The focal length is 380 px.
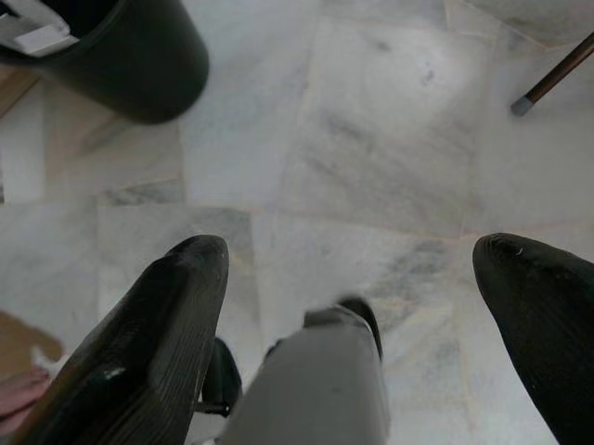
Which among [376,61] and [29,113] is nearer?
[376,61]

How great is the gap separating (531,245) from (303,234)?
58.8 centimetres

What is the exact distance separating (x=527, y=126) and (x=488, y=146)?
7.1cm

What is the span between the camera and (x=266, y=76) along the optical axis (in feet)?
2.31

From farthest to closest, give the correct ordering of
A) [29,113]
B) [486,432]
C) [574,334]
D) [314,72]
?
1. [29,113]
2. [314,72]
3. [486,432]
4. [574,334]

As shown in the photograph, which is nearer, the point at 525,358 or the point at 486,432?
the point at 525,358

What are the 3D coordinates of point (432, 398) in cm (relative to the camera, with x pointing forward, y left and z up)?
(60.1, -22.0, -29.3)

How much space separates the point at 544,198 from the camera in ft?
2.02

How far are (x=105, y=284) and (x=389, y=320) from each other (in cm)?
53.7

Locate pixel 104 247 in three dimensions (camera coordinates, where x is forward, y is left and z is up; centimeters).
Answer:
(73.7, 37.6, -6.3)

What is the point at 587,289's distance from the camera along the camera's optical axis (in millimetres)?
64

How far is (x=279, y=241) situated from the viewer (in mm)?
674

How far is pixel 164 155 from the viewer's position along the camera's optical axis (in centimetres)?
73.7

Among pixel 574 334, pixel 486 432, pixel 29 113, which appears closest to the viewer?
pixel 574 334

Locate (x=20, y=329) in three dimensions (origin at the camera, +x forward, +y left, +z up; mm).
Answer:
(753, 551, -228)

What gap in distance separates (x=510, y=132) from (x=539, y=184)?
99 millimetres

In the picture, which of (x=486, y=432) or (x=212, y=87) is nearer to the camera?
(x=486, y=432)

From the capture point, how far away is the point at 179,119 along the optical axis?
742mm

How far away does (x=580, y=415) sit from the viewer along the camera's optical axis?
0.204 ft

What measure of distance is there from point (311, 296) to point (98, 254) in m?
0.43

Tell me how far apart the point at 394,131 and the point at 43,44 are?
525mm

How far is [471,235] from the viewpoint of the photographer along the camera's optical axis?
624 millimetres

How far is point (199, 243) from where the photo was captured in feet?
0.29
